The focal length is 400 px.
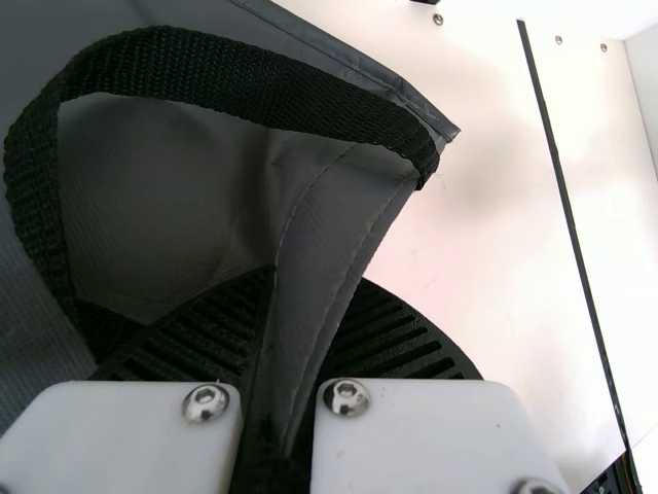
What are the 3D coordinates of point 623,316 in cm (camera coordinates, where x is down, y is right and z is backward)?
(10.9, 42.3, -56.9)

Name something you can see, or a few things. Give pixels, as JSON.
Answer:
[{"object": "gray bag", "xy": [333, 221]}]

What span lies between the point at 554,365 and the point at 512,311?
98mm

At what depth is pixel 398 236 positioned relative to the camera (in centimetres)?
38.3

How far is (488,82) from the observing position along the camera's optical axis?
48.3 cm

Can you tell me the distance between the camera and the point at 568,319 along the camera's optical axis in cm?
50.1

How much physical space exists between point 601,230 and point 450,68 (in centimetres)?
33.2

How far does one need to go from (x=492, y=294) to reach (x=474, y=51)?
288 mm

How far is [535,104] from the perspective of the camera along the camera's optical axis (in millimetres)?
527

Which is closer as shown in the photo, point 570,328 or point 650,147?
point 570,328

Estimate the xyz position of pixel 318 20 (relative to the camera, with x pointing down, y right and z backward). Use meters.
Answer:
(-0.204, -0.010, -0.369)

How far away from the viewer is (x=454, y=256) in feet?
1.367

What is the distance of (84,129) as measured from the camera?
0.213 meters

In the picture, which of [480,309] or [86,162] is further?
[480,309]

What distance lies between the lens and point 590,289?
53.5 cm

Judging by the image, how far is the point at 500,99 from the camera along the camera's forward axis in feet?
1.609

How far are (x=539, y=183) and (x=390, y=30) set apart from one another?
26.8 cm

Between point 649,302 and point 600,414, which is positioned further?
point 649,302
